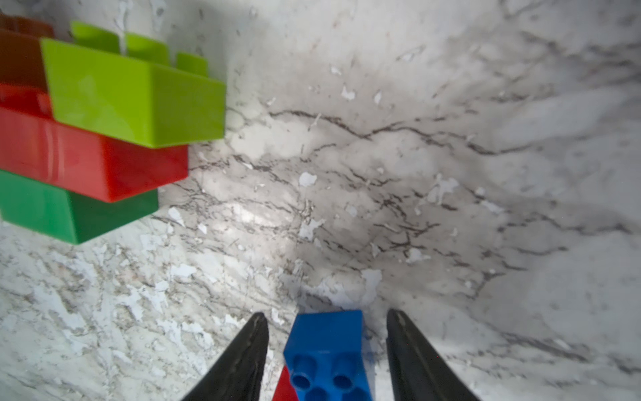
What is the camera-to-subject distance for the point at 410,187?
0.261 ft

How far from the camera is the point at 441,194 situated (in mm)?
78

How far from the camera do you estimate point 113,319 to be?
13.6cm

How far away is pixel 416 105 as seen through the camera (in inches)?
2.83

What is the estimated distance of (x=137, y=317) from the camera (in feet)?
0.430

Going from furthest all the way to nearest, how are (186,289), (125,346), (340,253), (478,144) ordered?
1. (125,346)
2. (186,289)
3. (340,253)
4. (478,144)

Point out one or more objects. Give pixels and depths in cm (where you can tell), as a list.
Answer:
- blue brick (328, 347)
- long red brick (86, 159): 6.3 cm
- dark green brick (69, 211): 7.1 cm
- lime brick (132, 97): 5.5 cm

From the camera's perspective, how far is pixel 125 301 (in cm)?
12.9

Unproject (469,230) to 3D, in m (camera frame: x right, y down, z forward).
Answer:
(0.052, 0.010, 0.080)

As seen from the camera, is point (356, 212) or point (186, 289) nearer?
point (356, 212)

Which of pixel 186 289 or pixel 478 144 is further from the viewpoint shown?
pixel 186 289

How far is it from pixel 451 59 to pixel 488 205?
1.79 inches

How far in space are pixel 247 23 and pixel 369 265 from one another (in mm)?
92

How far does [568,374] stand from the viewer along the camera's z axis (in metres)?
0.089

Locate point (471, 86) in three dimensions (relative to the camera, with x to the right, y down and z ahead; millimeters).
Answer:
(45, -32, 67)

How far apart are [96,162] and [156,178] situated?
0.018 metres

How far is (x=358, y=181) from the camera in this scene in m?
0.083

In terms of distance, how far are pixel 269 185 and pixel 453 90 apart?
70mm
